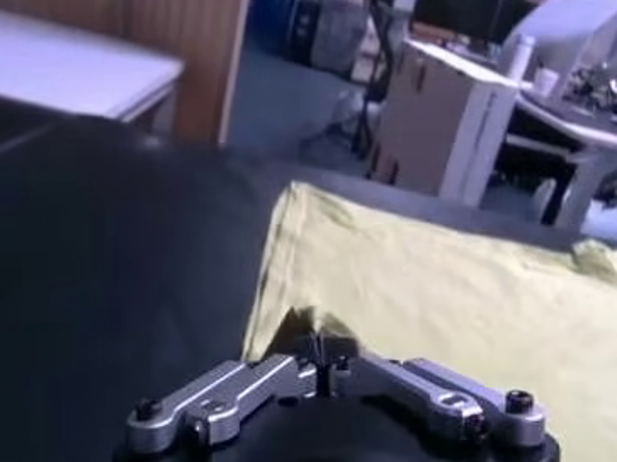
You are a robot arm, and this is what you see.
How far does the camera sit from the surface at column 551, row 73? Roughly is fine.
It's 187 cm away.
Is the surface at column 577, row 349 out past 70 cm from the camera?
No.
If you measured from the camera, would the surface at column 458, row 364 or the surface at column 79, row 60 be closer?
Going with the surface at column 458, row 364.
What's the range from the camera to the surface at column 92, row 374? Roughly is fine.
Looks like 31 cm.
Now find how far the surface at column 79, row 60 is from the surface at column 551, row 73. Roughly is fine.
About 154 cm, straight-line.
Tell me the distance between the camera and the surface at column 65, row 87. Roughly is fine.
Close to 79 cm.
